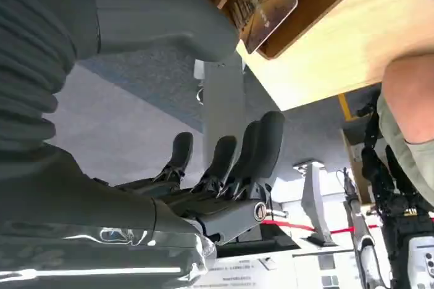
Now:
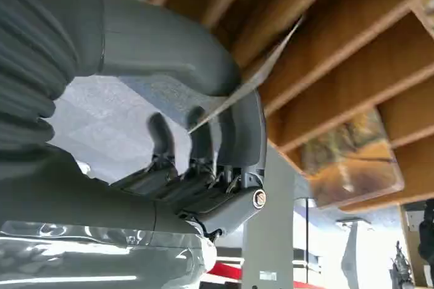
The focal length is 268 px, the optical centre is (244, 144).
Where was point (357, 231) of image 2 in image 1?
[312, 171]
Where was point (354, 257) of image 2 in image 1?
[312, 195]
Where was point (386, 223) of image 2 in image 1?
[336, 160]
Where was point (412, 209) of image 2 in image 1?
[357, 143]
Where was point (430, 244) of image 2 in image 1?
[370, 165]
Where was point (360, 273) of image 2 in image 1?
[318, 207]
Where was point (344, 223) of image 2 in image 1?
[300, 167]
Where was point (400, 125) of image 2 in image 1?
out of view
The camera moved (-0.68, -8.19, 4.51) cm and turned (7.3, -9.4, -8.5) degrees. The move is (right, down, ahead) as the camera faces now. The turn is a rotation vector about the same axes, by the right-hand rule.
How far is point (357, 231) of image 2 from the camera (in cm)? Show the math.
Match in image 1: (312, 171)
Lens distortion: small
Without the rotation = (312, 171) rotated by (-7.3, 9.4, 8.5) degrees = (356, 223)
Shift in y = 223 - 231 = -8 px, too small to triangulate
Depth by eye ~ 303.0 cm
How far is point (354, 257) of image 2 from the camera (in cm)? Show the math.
Match in image 1: (312, 195)
Lens distortion: small
Without the rotation = (312, 195) rotated by (-7.3, 9.4, 8.5) degrees = (353, 249)
Shift in y = 249 - 257 = -8 px, too small to triangulate
Depth by eye ~ 292.8 cm
